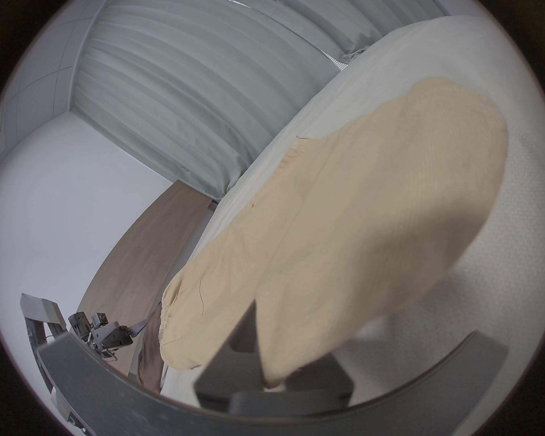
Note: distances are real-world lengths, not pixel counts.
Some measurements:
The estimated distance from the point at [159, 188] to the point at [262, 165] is 112.0cm.
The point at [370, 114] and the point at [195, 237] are 118.9cm apart.
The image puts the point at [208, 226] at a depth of 92.5cm.
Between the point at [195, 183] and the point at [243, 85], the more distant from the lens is the point at [195, 183].
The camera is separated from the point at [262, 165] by 54.9cm.
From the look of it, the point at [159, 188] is 110.9cm from the camera.
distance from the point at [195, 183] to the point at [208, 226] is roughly 57.0cm
